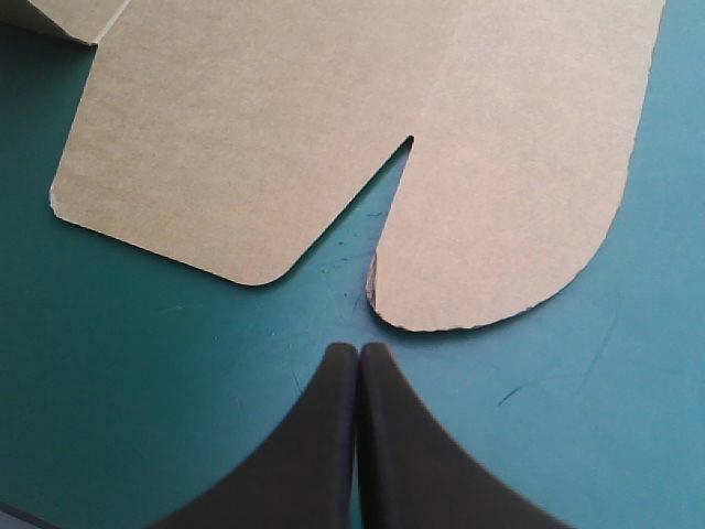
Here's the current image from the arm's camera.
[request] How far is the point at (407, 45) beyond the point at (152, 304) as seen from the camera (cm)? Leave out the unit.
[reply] 3.7
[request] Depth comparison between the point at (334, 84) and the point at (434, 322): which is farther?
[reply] point at (334, 84)
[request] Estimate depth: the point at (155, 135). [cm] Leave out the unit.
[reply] 26.3
